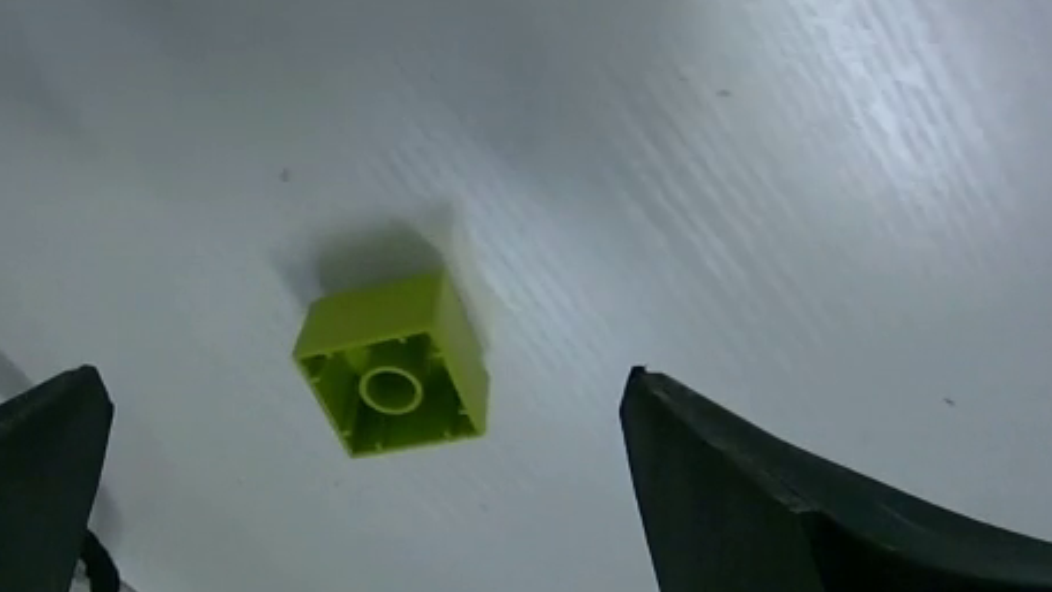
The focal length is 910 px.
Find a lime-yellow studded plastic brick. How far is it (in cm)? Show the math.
Pixel: (385, 353)
Opposite edges: (311, 386), (479, 349)
Size in pixels = √((479 − 311)² + (386 − 349)²) = 172 px
Real size ≈ 3.7 cm
Distance = focal length × real size / size in pixels = 910 × 3.7 / 172 = 19.6 cm
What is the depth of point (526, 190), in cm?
17.7
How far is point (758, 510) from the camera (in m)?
0.096
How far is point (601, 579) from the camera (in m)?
0.242
